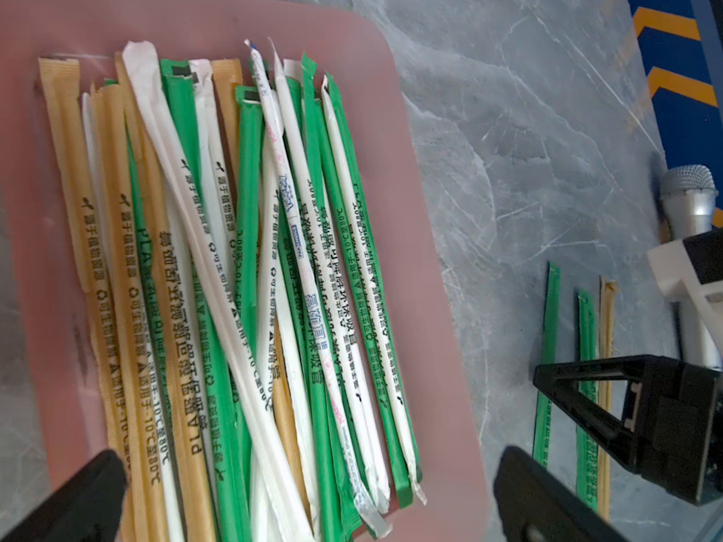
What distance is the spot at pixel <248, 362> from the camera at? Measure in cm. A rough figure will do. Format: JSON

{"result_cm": 17}

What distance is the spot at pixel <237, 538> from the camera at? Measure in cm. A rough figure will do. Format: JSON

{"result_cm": 16}

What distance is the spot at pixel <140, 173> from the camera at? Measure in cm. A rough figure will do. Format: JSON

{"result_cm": 16}

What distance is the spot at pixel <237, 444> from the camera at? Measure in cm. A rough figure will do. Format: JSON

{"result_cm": 17}

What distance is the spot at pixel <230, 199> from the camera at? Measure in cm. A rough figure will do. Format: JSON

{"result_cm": 19}

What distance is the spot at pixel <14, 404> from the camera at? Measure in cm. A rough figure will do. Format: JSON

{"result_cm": 14}

